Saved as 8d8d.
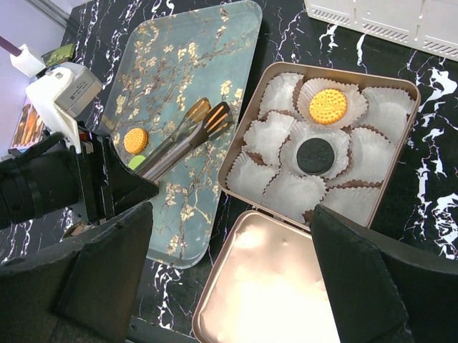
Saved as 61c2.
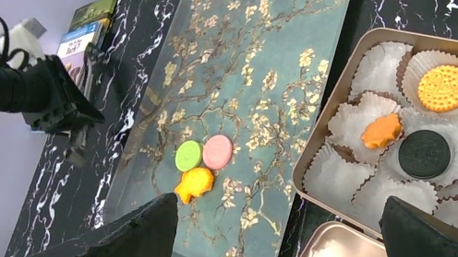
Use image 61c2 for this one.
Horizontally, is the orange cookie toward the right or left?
right

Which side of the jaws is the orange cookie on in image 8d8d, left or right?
right

